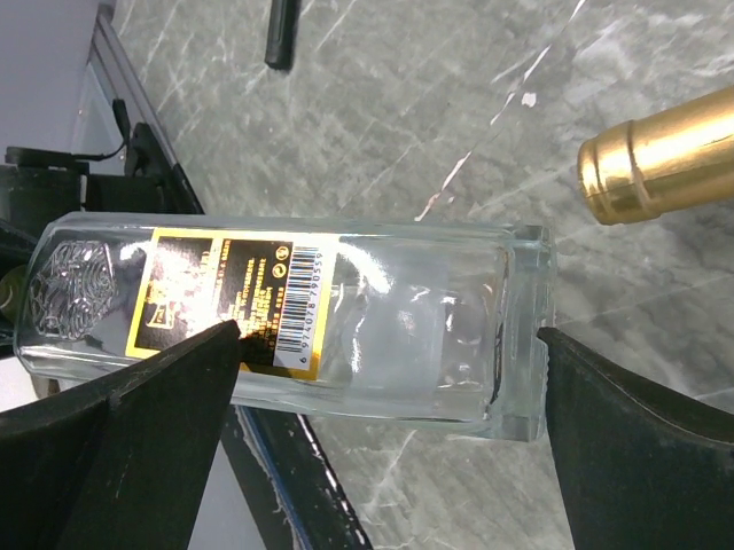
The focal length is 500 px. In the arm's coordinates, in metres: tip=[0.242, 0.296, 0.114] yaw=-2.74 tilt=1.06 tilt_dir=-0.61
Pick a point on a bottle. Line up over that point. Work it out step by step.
Bottle: pixel (389, 314)
Going straight down, the gripper lands at: (384, 335)
Gap right in the image ≈ 0.007 m
Gap up in the image ≈ 0.007 m
Image right, in the arm's axes = (cos(yaw), sin(yaw)) = (cos(-2.74), sin(-2.74)) = (-0.920, -0.391)
Image up, in the arm's axes = (-sin(yaw), cos(yaw)) = (0.391, -0.920)
Move = gap right × image right + gap up × image up = 0.007 × (-0.920, -0.391) + 0.007 × (0.391, -0.920) = (-0.004, -0.009) m
Target = tip + move = (0.242, 0.296) + (-0.004, -0.009) = (0.238, 0.287) m
Distance to move = √((-0.004)² + (-0.009)²) = 0.010 m
Lined up before the move (within 0.02 m)? 0.010 < 0.02, so yes
